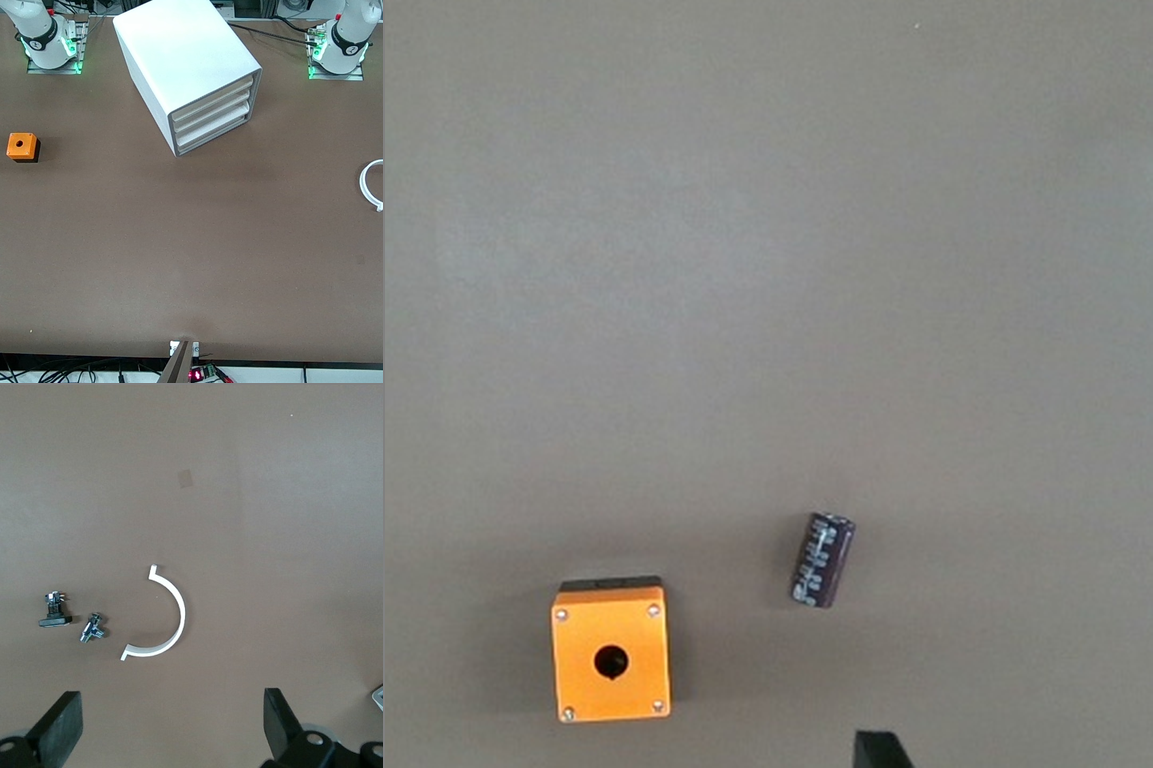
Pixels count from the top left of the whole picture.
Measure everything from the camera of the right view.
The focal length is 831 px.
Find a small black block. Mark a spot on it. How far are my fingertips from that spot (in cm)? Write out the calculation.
Where the fingertips would meet: at (618, 751), depth ≈ 16.4 cm
Small black block: at (822, 555), depth ≈ 56.3 cm
Forward = object depth − fingertip depth = 56.3 − 16.4 = 39.9 cm
Right of the fingertips ≈ 11.2 cm
Down from the fingertips ≈ 1.1 cm
Distance = √(forward² + right² + down²) = √(39.9² + 11.2² + 1.1²) = 41.5 cm
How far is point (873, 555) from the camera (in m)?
0.590
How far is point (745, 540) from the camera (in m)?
0.585
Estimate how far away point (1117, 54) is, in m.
0.558
